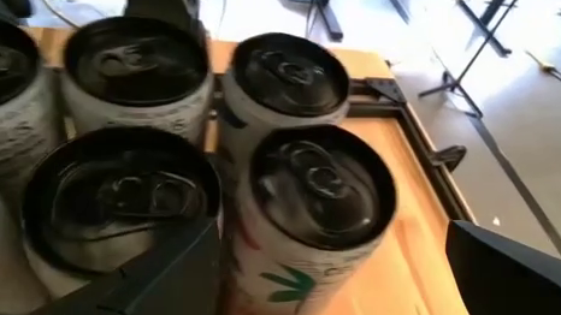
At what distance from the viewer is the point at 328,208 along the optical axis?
131 millimetres

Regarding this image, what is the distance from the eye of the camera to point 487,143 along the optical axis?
6.903 feet

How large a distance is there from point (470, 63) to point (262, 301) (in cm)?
263.2

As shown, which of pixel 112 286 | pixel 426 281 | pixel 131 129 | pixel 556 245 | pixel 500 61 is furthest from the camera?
pixel 500 61

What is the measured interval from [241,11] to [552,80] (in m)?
2.266

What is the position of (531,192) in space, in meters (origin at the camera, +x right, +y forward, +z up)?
(1.288, 1.910, -0.182)

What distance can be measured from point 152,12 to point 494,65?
9.408 feet

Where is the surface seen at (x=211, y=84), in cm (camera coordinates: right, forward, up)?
(-2.8, 16.1, 2.9)

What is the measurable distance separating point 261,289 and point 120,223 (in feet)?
0.200

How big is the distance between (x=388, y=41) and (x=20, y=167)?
2677 mm

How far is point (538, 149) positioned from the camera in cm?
217.2

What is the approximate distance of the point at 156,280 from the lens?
7.0 centimetres

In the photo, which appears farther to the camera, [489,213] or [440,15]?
[440,15]

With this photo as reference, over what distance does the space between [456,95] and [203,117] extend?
2477 millimetres

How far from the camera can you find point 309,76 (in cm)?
17.3

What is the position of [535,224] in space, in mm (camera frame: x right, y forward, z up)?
(1226, 1778, -320)

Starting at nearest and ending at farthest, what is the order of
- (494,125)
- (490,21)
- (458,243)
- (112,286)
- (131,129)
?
1. (112,286)
2. (458,243)
3. (131,129)
4. (494,125)
5. (490,21)

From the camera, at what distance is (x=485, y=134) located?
84.90 inches

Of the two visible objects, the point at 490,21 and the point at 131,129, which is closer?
the point at 131,129

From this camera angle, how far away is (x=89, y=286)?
0.225 feet

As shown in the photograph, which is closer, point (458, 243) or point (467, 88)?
point (458, 243)

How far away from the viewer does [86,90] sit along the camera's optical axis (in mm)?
142

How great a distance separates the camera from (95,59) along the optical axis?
152 mm
